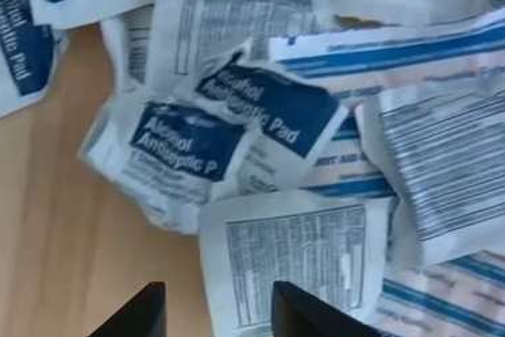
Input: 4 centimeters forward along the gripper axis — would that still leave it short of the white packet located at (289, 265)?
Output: no
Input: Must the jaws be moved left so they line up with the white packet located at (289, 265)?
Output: no
